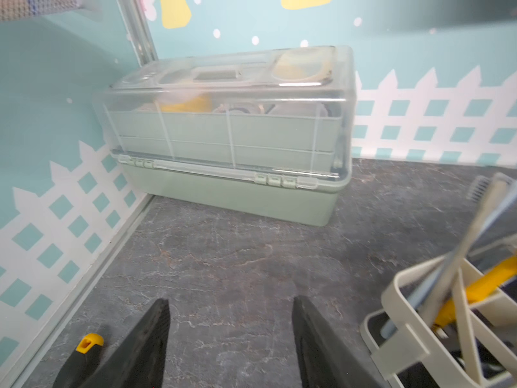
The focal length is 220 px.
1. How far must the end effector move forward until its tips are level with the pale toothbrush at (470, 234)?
2.8 inches.
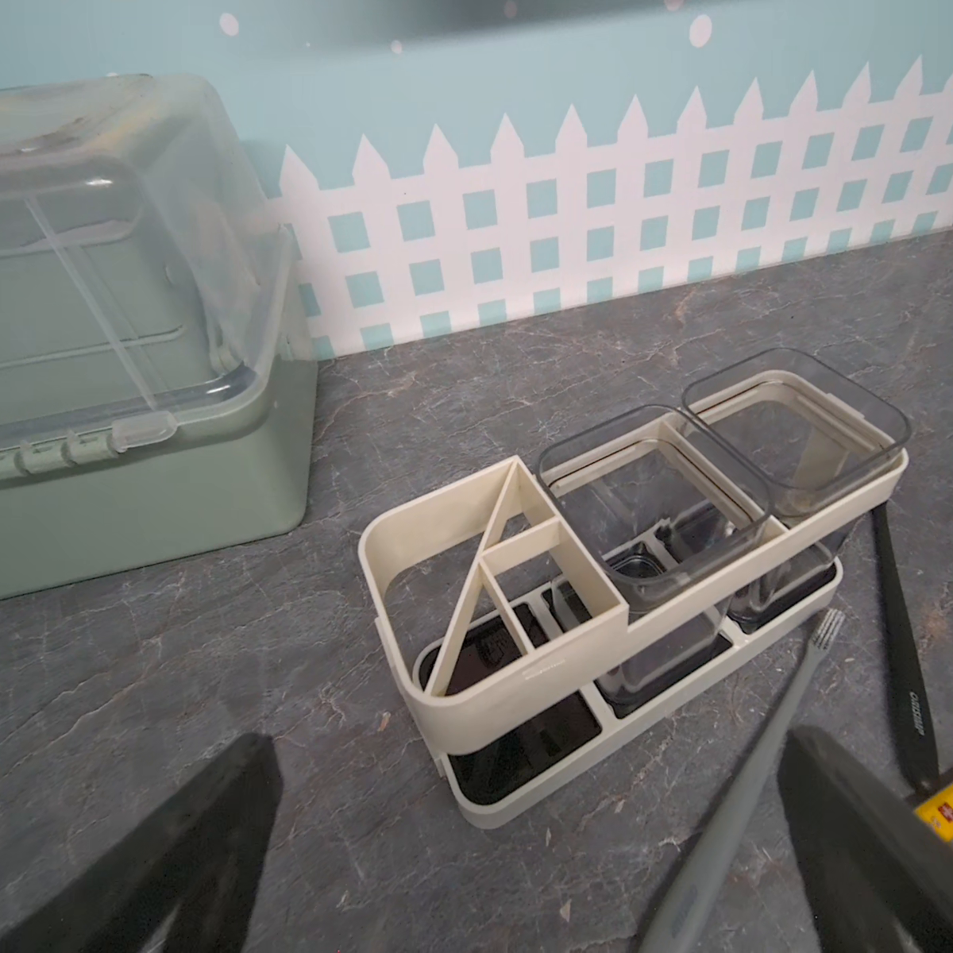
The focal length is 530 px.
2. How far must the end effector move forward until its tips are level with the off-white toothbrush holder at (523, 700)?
2.2 inches.
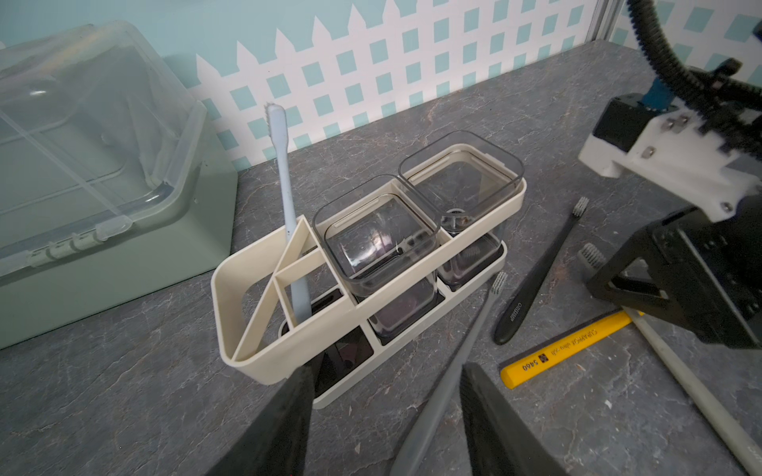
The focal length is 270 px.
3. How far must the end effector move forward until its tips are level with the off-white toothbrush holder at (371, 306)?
2.6 inches.
